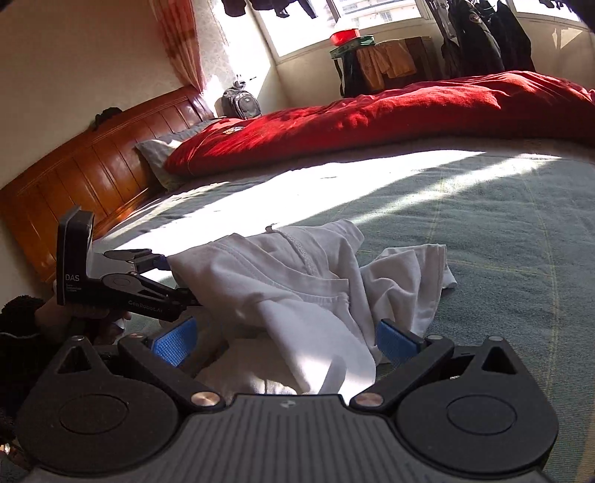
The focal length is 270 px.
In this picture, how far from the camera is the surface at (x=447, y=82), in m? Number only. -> 0.639
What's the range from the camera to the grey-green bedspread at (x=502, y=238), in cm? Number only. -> 24.5
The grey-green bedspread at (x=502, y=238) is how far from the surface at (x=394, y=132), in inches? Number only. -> 19.1
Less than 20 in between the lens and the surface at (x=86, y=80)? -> No
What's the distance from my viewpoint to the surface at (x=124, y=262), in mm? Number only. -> 260
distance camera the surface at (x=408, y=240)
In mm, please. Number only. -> 307
